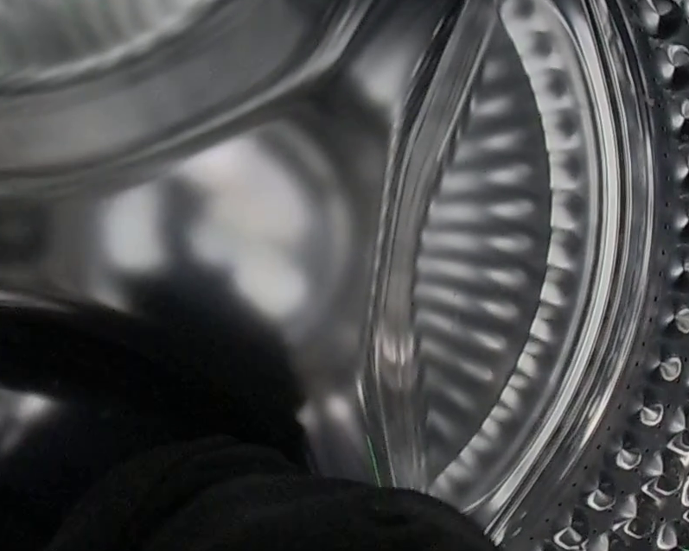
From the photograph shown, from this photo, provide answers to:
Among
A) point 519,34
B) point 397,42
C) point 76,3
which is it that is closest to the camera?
point 76,3

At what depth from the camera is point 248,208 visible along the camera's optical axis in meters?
0.154

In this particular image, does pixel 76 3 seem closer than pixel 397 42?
Yes

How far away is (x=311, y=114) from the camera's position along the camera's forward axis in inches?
6.23

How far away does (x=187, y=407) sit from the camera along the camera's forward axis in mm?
153

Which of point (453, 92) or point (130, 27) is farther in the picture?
point (453, 92)

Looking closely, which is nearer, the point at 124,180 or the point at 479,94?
the point at 124,180

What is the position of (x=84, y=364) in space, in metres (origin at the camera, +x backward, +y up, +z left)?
(-0.137, -0.030, 0.090)

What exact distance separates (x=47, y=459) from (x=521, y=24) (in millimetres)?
299

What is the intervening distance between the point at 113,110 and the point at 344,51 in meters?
0.084

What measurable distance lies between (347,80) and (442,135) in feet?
0.161

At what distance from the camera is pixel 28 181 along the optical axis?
0.118 metres

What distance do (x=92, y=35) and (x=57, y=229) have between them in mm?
68

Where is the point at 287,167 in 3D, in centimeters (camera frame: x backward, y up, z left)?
(-15.8, 3.8, 1.9)

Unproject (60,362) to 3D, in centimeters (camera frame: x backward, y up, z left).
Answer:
(-13.3, -2.9, 9.8)

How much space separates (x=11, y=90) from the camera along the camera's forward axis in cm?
11.7

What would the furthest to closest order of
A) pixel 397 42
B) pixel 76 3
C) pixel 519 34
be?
pixel 519 34, pixel 397 42, pixel 76 3

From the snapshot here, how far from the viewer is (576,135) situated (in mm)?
236

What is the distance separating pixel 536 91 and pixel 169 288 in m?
0.209

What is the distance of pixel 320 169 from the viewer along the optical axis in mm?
164

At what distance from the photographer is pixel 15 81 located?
0.386 ft

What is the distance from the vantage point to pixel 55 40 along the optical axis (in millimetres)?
123
